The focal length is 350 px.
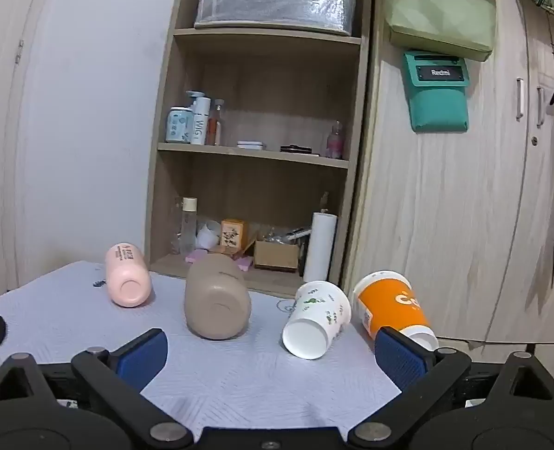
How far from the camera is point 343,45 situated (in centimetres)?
73.3

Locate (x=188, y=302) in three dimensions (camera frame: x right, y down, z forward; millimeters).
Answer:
(-96, 83, 361)

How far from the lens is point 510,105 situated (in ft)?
2.050

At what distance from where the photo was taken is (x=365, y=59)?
27.94 inches

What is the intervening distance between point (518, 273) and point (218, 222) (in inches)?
34.32

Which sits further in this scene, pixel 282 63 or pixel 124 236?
pixel 124 236

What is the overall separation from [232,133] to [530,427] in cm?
106.7

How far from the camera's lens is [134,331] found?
0.355 m

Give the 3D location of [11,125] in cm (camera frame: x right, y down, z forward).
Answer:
(-110.5, -44.7, 109.7)

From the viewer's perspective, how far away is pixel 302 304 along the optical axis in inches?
14.82

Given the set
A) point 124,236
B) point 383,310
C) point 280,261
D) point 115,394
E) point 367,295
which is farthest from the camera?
point 124,236

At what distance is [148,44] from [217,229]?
0.751 metres

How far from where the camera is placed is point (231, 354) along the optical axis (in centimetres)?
34.4

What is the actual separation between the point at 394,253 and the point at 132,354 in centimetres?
68.6

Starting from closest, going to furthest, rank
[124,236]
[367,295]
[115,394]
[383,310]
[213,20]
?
[115,394]
[383,310]
[367,295]
[213,20]
[124,236]

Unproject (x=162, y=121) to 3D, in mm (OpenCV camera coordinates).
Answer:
(-278, -257, 793)

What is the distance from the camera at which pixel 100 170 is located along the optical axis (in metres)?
1.188

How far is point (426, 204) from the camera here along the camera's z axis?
2.259 feet

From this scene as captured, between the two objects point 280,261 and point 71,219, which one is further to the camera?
point 71,219

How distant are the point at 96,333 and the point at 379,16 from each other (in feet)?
2.636

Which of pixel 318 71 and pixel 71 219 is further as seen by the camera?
pixel 71 219

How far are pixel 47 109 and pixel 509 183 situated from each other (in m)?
1.611

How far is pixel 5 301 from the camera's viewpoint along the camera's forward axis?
34.4cm
